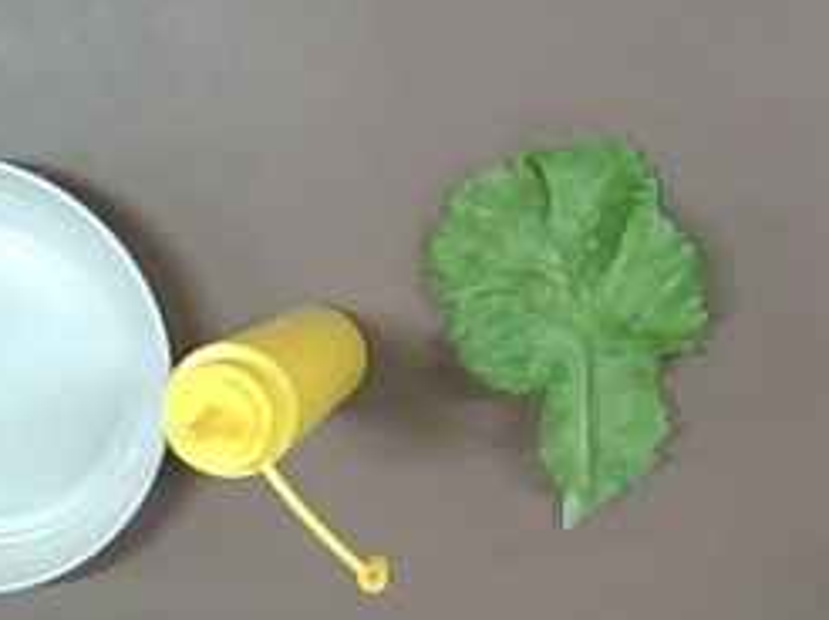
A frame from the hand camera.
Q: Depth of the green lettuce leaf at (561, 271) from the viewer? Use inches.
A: 22.3 inches
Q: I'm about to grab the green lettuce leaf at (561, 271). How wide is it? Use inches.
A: 4.2 inches
